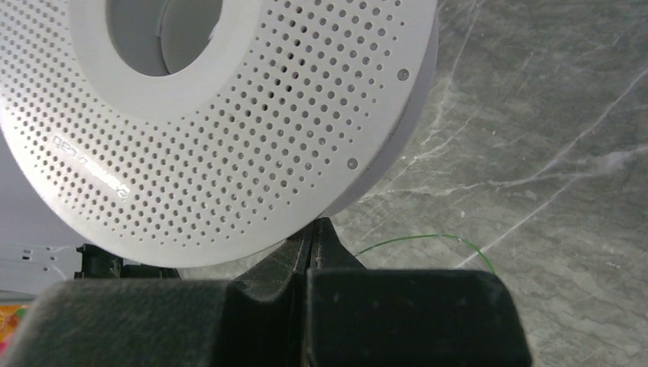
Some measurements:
Taking depth into account, what's the distance between the spot at pixel (312, 21) and the spot at pixel (273, 45) (cm)? Answer in JSON.
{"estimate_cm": 1.5}

Could you estimate how far the spot at pixel (6, 191) is from the camera (cm)? Answer in JSON.
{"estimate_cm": 65.4}

What's the depth of the spot at pixel (273, 45) in this frame (cm)? Answer in JSON.
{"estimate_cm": 11.1}

the spot at pixel (286, 75) vs the spot at pixel (552, 105), which is further away
Answer in JSON.
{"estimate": "spot at pixel (552, 105)"}

From where this photo was taken, how far away is the spot at pixel (618, 15) (cm)? Answer in JSON.
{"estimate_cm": 24.8}

When you look at this photo, can you tell me which of the two, the spot at pixel (312, 21) or the spot at pixel (390, 206), is positioned farther away from the camera that took it? Answer in JSON.
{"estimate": "spot at pixel (390, 206)"}

What is the distance between the spot at pixel (286, 75) and the spot at pixel (390, 206), measured point to point (cm)? Answer in JSON.
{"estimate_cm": 24.7}

